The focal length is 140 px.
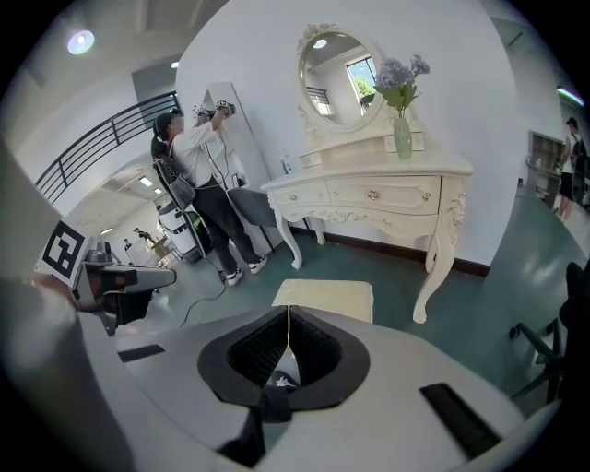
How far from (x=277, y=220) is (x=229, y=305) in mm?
906

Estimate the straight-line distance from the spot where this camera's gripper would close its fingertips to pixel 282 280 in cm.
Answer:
112.4

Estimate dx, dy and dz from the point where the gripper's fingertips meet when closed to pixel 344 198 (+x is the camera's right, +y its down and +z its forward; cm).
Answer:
(20.7, -20.4, 41.4)

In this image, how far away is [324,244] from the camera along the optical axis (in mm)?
1349

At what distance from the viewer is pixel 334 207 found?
586 millimetres

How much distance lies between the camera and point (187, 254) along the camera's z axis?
2219 mm

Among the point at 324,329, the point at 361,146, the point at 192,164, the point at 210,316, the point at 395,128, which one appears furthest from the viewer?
the point at 210,316

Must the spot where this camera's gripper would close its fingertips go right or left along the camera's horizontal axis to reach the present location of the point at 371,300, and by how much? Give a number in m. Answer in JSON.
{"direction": "right", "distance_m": 0.264}

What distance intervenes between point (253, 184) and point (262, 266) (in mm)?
851

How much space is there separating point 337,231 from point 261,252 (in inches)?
33.37

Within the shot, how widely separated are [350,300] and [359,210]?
1.075ft

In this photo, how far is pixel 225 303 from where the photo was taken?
46.38 inches

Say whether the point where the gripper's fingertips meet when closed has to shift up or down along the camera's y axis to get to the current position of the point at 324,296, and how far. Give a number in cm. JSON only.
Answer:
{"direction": "down", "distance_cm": 16.1}

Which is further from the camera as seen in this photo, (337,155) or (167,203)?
(167,203)

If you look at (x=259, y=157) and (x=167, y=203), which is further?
(x=167, y=203)

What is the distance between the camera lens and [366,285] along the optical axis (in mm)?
441

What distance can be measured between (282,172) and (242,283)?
1.16 m

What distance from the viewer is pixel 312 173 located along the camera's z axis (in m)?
0.57

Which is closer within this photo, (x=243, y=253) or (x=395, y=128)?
(x=395, y=128)

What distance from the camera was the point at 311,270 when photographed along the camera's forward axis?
3.779 feet

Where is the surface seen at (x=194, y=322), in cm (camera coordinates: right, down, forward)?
(-96.9, 84.1, 107.8)

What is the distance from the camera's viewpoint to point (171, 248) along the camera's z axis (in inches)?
92.12

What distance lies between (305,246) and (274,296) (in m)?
0.60

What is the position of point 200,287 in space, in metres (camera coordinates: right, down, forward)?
(-1.183, 0.640, 1.531)

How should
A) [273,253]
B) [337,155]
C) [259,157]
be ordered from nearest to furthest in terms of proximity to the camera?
[337,155] < [259,157] < [273,253]

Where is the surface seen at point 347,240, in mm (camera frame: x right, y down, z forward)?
(476, 28, 1189)

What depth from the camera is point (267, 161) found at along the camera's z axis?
1304 millimetres
